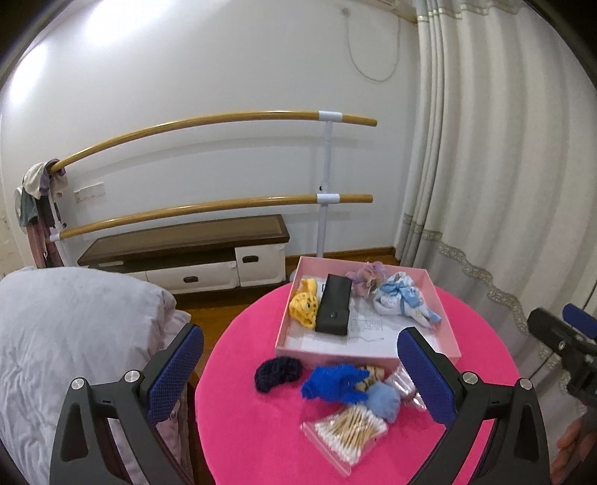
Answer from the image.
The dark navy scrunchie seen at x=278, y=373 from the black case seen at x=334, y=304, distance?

173 mm

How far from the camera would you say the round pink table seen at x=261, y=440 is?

252 mm

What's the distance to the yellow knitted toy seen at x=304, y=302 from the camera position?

432 mm

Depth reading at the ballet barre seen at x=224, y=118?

998 mm

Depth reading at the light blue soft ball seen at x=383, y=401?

274 mm

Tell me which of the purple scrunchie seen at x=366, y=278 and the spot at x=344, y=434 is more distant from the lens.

the purple scrunchie seen at x=366, y=278

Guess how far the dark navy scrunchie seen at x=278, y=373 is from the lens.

332 mm

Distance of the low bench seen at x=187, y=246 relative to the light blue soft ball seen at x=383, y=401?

1271 mm

